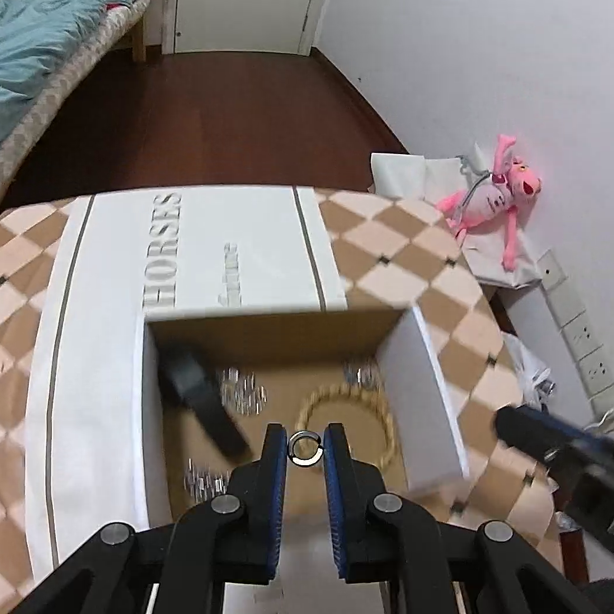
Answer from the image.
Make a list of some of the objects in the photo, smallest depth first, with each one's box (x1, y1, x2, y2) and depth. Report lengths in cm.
silver earring: [183, 459, 229, 504], 22.0 cm
silver earring: [219, 368, 267, 415], 25.7 cm
beaded bracelet: [295, 383, 400, 472], 27.0 cm
silver earring: [343, 361, 381, 391], 28.3 cm
white plastic bag: [503, 332, 553, 409], 66.7 cm
pink panther plush toy: [436, 135, 542, 271], 67.6 cm

